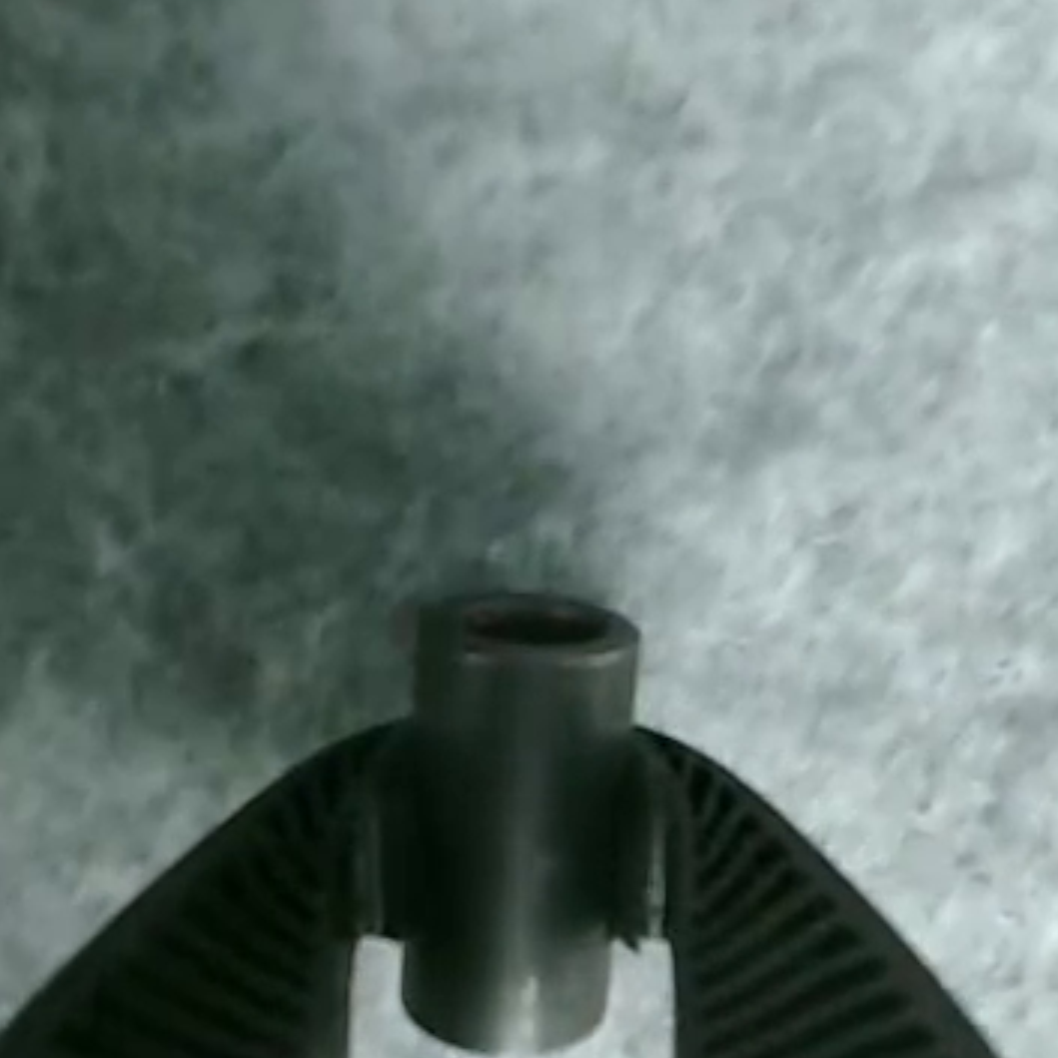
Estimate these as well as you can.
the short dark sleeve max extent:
0.036 metres.
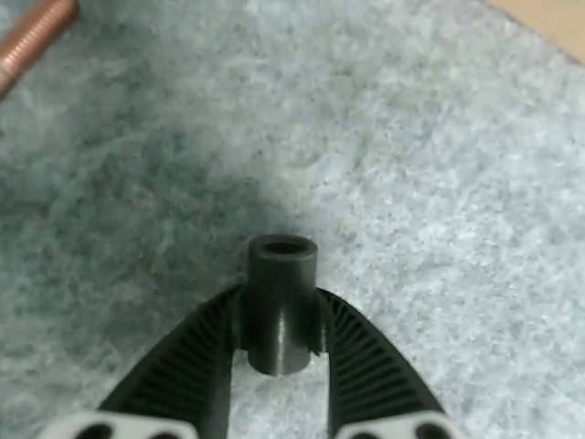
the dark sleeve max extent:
0.037 metres.
